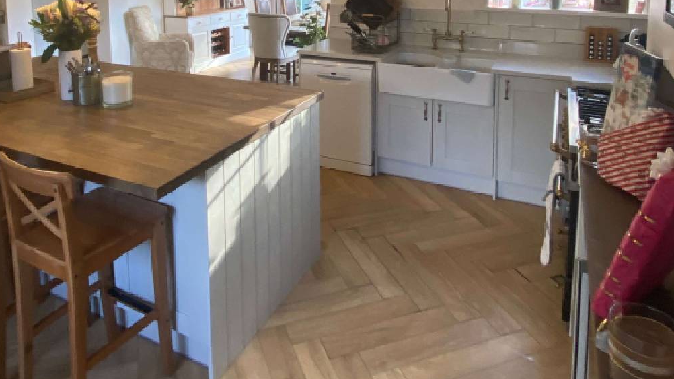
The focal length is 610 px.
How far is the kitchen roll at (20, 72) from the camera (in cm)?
303.9
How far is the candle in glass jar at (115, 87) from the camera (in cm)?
284.0
